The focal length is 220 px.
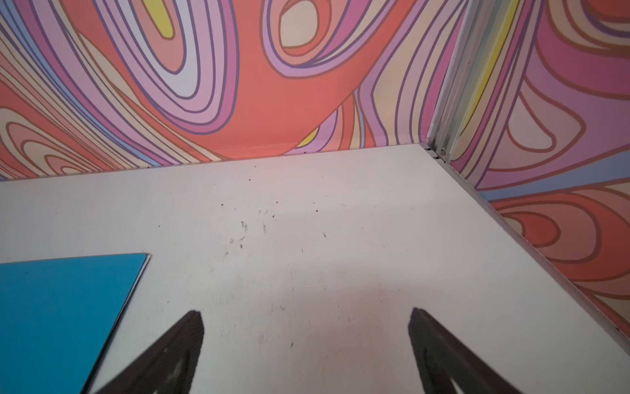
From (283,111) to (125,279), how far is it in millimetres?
310

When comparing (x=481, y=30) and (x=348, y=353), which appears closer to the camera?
(x=348, y=353)

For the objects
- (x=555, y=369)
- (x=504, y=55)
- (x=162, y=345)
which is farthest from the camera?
(x=504, y=55)

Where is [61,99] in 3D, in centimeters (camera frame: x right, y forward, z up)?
(-39.4, 36.0, 14.8)

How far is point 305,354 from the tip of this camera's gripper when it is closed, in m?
0.10

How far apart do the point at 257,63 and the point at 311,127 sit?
0.13 meters

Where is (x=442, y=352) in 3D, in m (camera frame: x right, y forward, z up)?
(0.046, 0.073, -0.048)

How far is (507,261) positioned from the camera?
22.1 cm

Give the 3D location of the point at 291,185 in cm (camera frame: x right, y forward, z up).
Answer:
(-1.8, 33.3, 1.5)

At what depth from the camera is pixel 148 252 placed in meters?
0.26

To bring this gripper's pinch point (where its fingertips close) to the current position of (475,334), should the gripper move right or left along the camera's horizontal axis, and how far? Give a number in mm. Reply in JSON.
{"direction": "right", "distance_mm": 138}

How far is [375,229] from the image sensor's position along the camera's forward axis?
261 millimetres

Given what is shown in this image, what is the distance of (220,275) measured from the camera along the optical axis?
22.8 cm

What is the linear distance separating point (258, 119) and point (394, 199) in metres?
0.26

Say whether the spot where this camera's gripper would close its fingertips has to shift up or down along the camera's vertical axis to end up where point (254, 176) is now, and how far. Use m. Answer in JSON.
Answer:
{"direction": "up", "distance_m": 0.080}

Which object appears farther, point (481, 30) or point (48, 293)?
point (481, 30)

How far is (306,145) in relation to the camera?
0.43m

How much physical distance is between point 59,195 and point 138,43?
0.26m

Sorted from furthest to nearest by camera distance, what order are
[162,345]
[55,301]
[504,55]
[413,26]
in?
1. [413,26]
2. [504,55]
3. [55,301]
4. [162,345]

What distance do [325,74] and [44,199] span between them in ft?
1.58

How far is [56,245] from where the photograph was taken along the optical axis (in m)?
0.27

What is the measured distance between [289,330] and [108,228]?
0.27m

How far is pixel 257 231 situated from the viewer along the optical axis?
0.886 feet

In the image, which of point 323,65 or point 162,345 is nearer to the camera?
point 162,345

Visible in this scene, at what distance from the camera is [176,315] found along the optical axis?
201 millimetres

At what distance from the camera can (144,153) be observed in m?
0.41

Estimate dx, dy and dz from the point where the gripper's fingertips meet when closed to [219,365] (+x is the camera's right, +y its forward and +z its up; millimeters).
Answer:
(-63, 76, -71)
